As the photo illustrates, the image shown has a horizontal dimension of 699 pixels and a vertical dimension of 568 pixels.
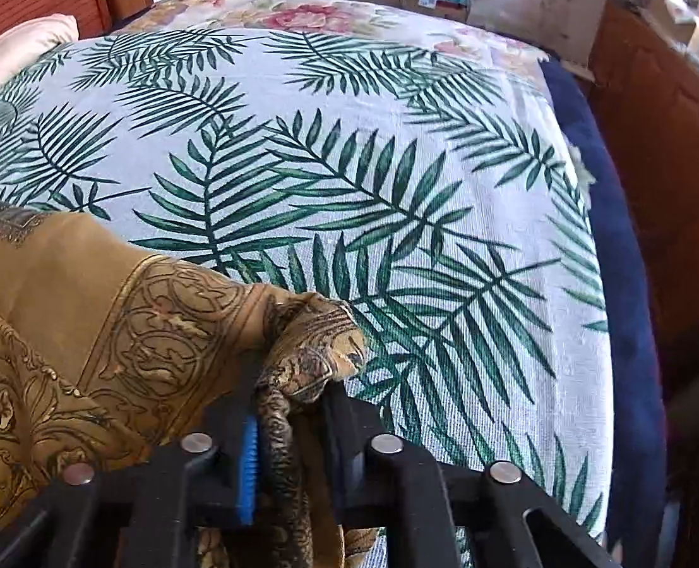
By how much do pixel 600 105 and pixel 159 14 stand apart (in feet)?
5.726

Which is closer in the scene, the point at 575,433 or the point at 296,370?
the point at 296,370

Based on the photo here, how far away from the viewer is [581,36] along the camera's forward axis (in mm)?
1337

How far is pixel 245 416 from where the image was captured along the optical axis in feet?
0.271

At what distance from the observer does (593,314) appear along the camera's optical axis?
19.6 cm

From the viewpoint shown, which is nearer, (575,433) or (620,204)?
(575,433)

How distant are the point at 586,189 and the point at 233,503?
653 millimetres

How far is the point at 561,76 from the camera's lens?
0.849 m

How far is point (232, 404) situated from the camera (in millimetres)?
87

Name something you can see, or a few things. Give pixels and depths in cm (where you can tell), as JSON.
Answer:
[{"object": "wooden sideboard", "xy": [685, 169]}, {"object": "floral quilt", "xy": [293, 11], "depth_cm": 88.1}]

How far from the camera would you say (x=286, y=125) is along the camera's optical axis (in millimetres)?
244

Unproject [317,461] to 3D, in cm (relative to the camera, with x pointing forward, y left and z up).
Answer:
(9.2, 0.7, -4.5)

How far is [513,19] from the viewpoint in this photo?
1398 millimetres

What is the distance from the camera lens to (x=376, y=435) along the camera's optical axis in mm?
82

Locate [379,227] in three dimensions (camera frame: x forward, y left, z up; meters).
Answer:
(0.204, -0.016, 0.029)

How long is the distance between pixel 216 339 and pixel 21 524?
0.088 m

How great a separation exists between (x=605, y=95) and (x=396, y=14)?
105.7 centimetres

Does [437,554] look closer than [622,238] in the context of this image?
Yes
